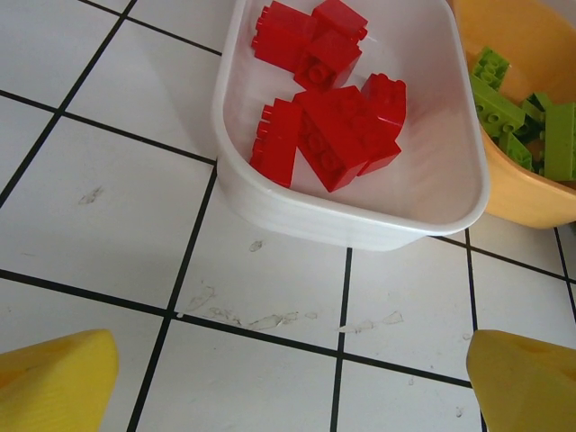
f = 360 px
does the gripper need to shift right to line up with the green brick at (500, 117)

yes

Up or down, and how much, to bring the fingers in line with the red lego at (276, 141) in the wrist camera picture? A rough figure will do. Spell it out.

two centimetres up

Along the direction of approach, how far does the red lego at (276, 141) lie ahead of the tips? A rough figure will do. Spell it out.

fourteen centimetres

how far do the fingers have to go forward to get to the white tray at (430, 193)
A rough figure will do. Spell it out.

sixteen centimetres

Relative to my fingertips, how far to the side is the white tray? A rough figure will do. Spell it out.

ten centimetres right

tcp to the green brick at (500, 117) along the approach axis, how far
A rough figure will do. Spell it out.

twenty-five centimetres

